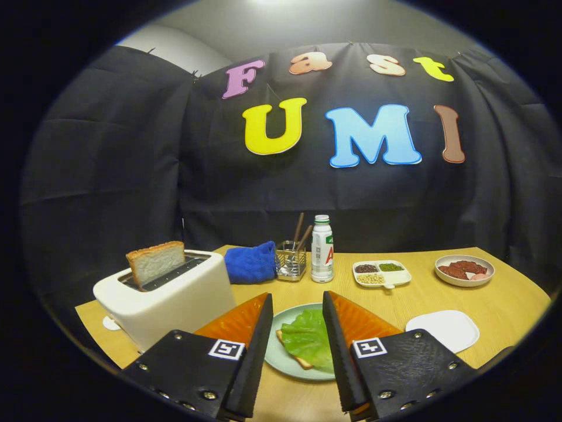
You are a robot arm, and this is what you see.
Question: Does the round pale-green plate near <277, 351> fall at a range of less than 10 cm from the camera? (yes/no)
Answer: no

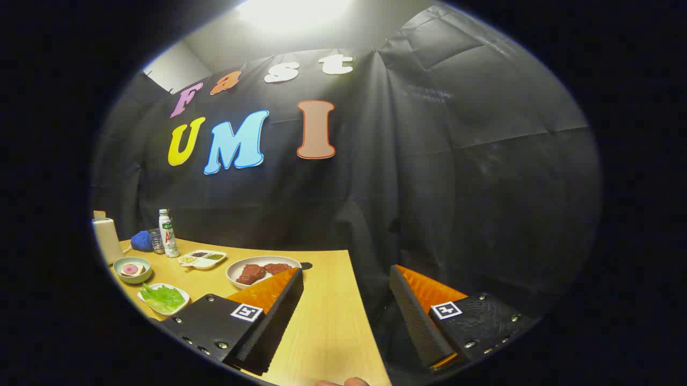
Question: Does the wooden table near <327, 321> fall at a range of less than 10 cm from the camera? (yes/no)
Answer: no

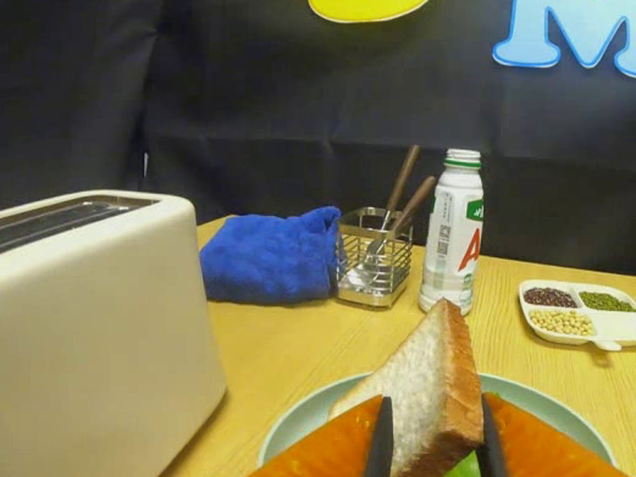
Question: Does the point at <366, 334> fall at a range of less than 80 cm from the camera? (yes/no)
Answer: yes

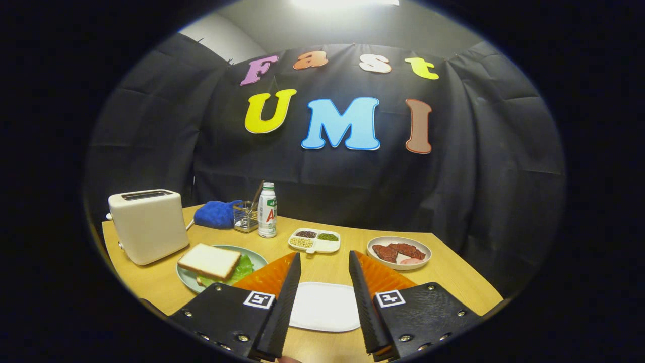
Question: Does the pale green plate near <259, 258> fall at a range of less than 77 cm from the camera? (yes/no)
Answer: yes

